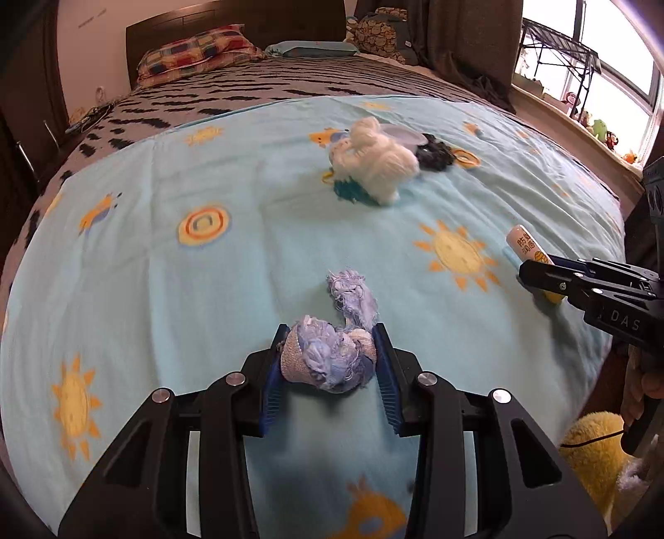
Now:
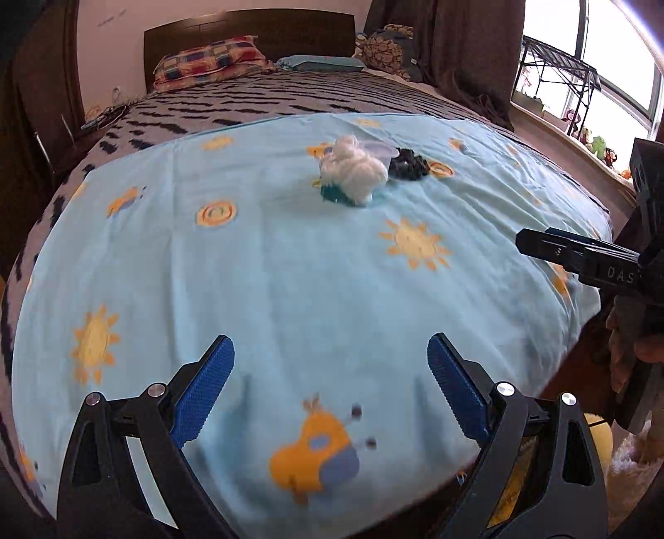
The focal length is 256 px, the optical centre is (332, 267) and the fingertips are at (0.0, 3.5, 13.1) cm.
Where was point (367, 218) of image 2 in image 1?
[397, 222]
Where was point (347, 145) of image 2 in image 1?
[367, 130]
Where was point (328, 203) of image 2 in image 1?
[345, 204]
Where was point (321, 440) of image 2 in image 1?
[372, 524]
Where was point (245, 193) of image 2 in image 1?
[239, 195]
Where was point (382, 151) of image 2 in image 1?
[407, 138]
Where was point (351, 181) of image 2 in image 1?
[376, 175]
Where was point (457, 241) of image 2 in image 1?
[502, 248]
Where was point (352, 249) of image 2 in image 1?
[385, 267]
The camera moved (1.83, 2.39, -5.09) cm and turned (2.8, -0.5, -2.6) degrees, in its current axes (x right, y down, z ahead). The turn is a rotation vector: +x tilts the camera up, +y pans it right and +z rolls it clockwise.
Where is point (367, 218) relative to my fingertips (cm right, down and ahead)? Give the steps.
Same point in image 1: (397, 222)
Lens distortion: small
With the camera's turn undone = (397, 222) rotated by (-2.8, 0.5, 2.6) degrees = (401, 238)
Disparity in x = 401 − 367 = 34 px
Pixels from centre = 401 − 332 = 69 px
Depth = (focal length × move right − pixels from centre × move ahead) ÷ disparity = (256 × 1.83 − 69 × (-5.09)) ÷ 34 = (468.48 − (-351.21)) ÷ 34 = 819.69 ÷ 34 = 24.1 cm
Right of the camera = (x − centre x) × depth ÷ focal length = (367 − 332) × 24.1 ÷ 256 = 3.3 cm
Down from the camera = (y − centre y) × depth ÷ focal length = (218 − 267) × 24.1 ÷ 256 = -4.6 cm
Offset = (right, down, depth) − fingertips = (3.3, -4.6, 24.1) − (0.0, 3.5, 13.1) = (3.3, -8.1, 11.0) cm
If I closed now, would that point be between the fingertips? no
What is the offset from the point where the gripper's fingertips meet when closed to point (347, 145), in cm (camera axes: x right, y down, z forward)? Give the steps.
Same point in image 1: (367, 130)
Lens distortion: too large to triangulate
Depth by eye ≈ 23.2 cm
Right of the camera ≈ 1.5 cm
Down from the camera ≈ -12.0 cm
Offset = (right, down, depth) − fingertips = (1.5, -12.0, 23.2) − (0.0, 3.5, 13.1) = (1.5, -15.5, 10.1) cm
If I closed now, would that point be between the fingertips? no
